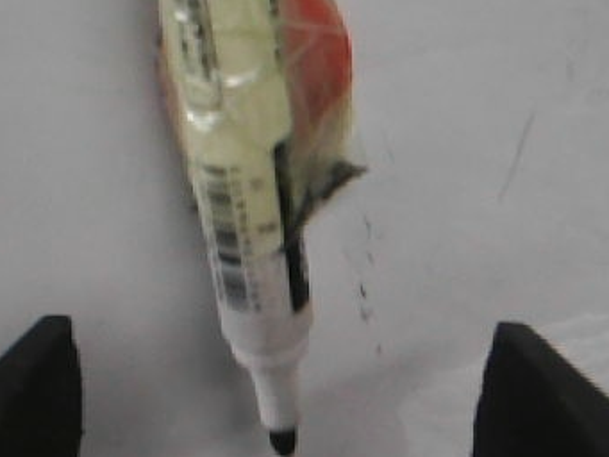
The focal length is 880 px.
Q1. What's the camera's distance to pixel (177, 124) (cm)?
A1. 12 centimeters

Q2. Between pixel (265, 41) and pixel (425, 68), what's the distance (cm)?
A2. 4 centimeters

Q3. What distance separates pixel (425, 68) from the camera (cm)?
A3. 14 centimeters

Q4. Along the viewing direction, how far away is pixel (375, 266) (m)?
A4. 0.16 meters

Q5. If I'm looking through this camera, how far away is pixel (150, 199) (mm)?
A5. 146 millimeters

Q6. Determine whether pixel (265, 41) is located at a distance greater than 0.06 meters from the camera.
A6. Yes

